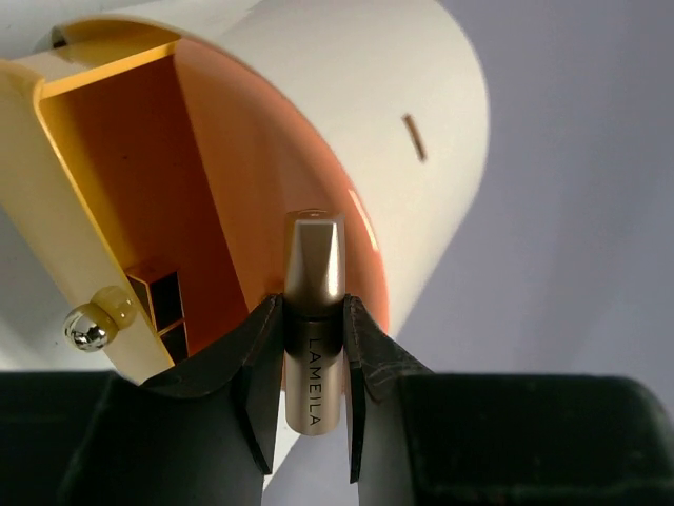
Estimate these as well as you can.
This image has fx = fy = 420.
What's the depth to the black-and-gold lipstick at pixel (158, 302)? Use m. Round it.
about 0.25 metres

Depth estimate for the rose-gold tube at pixel (314, 263), please. Use m. Round it.
about 0.13 metres

Which is nearer to us in this shot, the spot at pixel (583, 98) or the round metal knob at pixel (86, 329)?
the round metal knob at pixel (86, 329)

How much distance separates the camera from the spot at pixel (417, 75)? Use m. Round it.
about 0.20 metres

